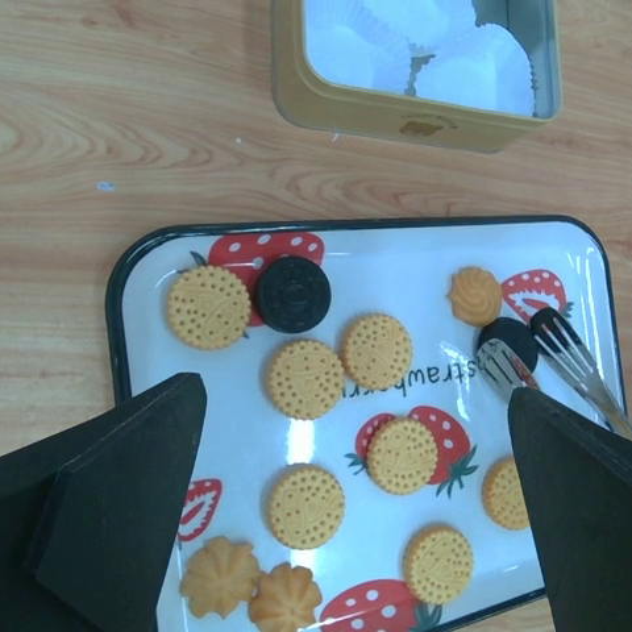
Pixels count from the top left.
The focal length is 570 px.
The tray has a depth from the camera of 37.6 centimeters.
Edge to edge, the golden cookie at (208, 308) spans 4.6 centimeters.
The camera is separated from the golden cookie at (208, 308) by 32.0 centimeters.
